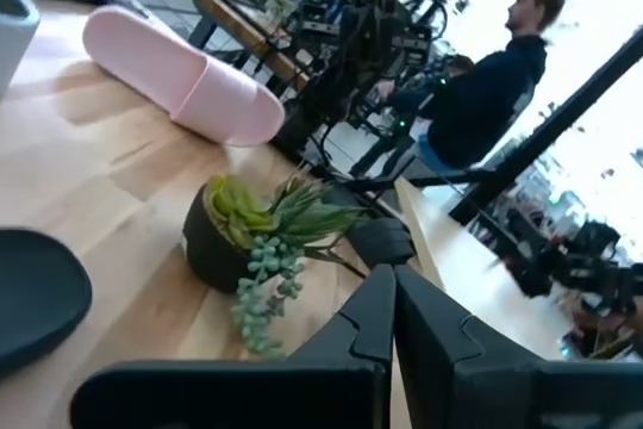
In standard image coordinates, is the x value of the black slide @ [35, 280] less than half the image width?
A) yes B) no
A) yes
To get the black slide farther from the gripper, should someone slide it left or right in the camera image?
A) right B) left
B) left
